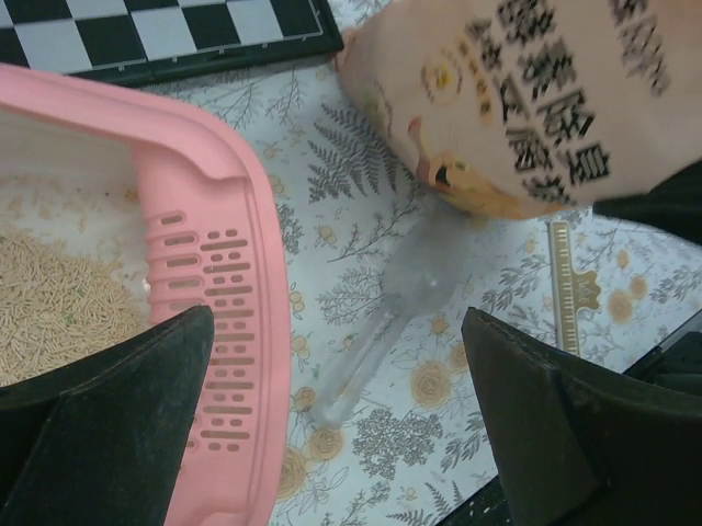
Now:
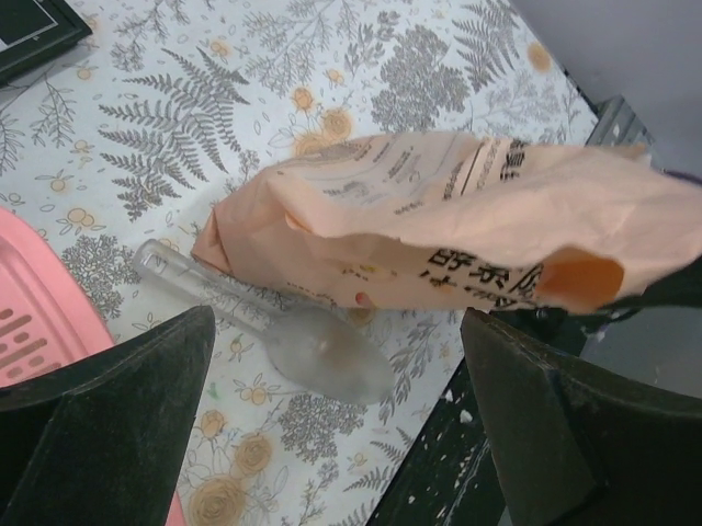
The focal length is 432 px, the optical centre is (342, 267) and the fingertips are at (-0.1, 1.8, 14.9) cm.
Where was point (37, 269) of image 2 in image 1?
[259, 204]
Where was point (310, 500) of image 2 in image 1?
[356, 509]
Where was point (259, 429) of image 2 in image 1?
[339, 422]
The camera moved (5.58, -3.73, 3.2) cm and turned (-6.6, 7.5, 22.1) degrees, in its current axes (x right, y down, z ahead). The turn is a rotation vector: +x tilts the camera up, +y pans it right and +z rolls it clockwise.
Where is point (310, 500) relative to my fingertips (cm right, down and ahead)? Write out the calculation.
Same point in image 1: (356, 509)
Lens distortion: small
Corrected for the turn = (356, 509) rotated by (6.6, -7.5, -22.1) degrees = (377, 436)
Disparity in x = 377 - 310 = 67 px
Pixels from centre = 377 - 342 = 35 px
Depth = (focal length * move right - pixels from centre * move ahead) / disparity = (432 * 5.58 - 35 * 3.2) / 67 = (2410.56 - 112) / 67 = 2298.56 / 67 = 34.3 cm
Right of the camera ~ -2.5 cm
Down from the camera ~ 18.7 cm
Offset = (right, down, depth) - fingertips = (-2.5, 18.7, 34.3) - (-0.1, 1.8, 14.9) = (-2.4, 16.9, 19.4) cm
Between the fingers? no
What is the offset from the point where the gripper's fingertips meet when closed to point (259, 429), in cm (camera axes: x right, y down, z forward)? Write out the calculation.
Same point in image 1: (339, 422)
Lens distortion: small
Corrected for the turn = (339, 422) rotated by (6.6, -7.5, -22.1) degrees = (332, 370)
Disparity in x = 332 - 259 = 73 px
Pixels from centre = 332 - 342 = -10 px
Depth = (focal length * move right - pixels from centre * move ahead) / disparity = (432 * 5.58 - (-10) * 3.2) / 73 = (2410.56 - (-32)) / 73 = 2442.56 / 73 = 33.5 cm
Right of the camera = (x - centre x) * depth / focal length = (259 - 342) * 33.5 / 432 = -6.4 cm
Down from the camera = (y - centre y) * depth / focal length = (429 - 267) * 33.5 / 432 = 12.6 cm
Offset = (right, down, depth) - fingertips = (-6.4, 12.6, 33.5) - (-0.1, 1.8, 14.9) = (-6.3, 10.8, 18.6) cm
Between the fingers? no
